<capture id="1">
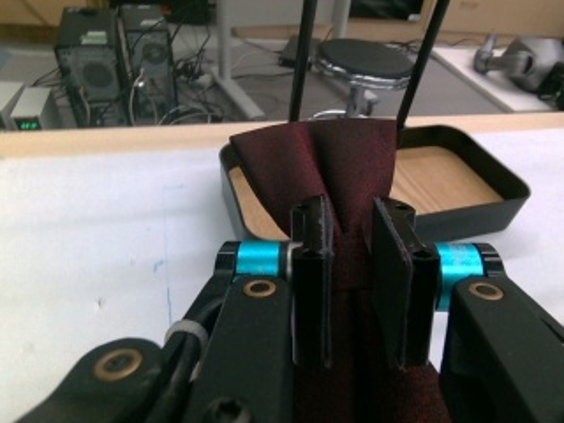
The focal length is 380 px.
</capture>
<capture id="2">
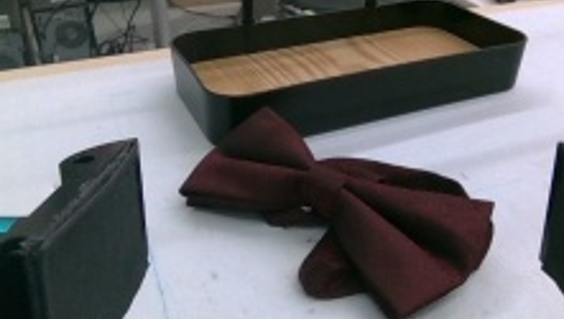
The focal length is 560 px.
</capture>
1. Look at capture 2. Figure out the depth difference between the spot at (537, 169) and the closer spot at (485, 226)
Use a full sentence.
The spot at (537, 169) is more remote from the camera than the spot at (485, 226) by 62 millimeters.
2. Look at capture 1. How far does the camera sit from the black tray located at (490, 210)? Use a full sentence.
From the lens, the black tray located at (490, 210) is about 239 millimeters away.
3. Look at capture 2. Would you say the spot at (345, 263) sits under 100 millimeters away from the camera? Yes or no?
No.
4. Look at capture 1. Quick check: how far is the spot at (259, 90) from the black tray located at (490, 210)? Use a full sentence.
The straight-line distance between the spot at (259, 90) and the black tray located at (490, 210) is 1780 millimeters.
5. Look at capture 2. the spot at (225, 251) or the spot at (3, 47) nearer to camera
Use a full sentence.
From the camera's viewpoint, the closer of the spot at (225, 251) and the spot at (3, 47) is the spot at (225, 251).
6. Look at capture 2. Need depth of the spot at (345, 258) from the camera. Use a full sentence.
The camera sees the spot at (345, 258) at a depth of 204 millimeters.
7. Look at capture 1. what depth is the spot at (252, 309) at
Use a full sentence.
The z-distance from the camera to the spot at (252, 309) is 64 millimeters.
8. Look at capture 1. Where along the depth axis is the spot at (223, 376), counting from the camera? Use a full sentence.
The range from the camera to the spot at (223, 376) is 51 millimeters.
